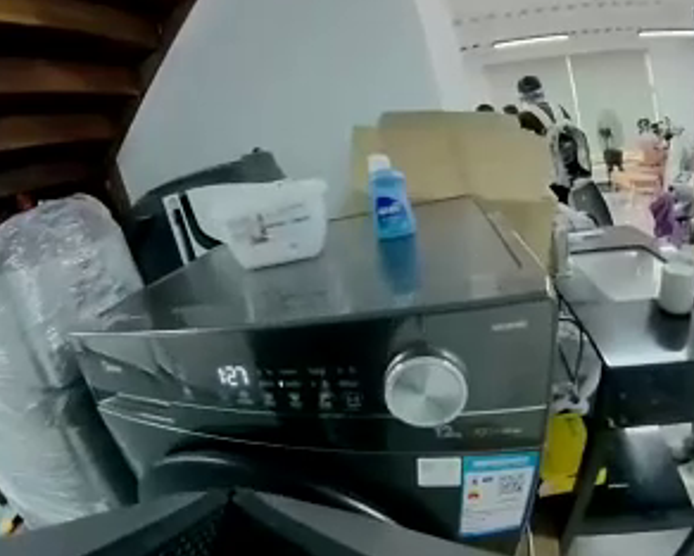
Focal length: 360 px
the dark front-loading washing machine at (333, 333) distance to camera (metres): 0.300
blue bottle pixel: (388, 198)
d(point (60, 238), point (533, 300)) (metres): 0.928
